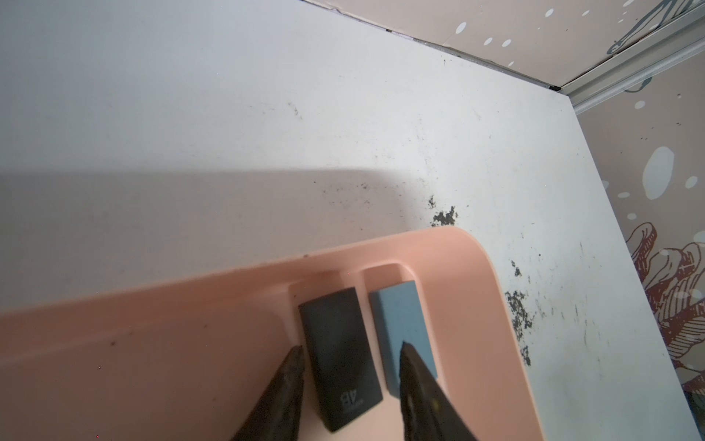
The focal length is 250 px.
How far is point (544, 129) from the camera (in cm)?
28.9
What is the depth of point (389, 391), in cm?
11.6
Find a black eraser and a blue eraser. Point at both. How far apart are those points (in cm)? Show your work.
Black eraser: pixel (349, 391), depth ≈ 10.0 cm
Blue eraser: pixel (400, 323), depth ≈ 11.8 cm
Gap across the image ≈ 3.0 cm
Depth gap = 11.8 - 10.0 = 1.8 cm
Total distance = √(gap across the image² + depth gap²) = √(3.0² + 1.8²) = 3.5 cm
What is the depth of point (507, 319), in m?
0.110
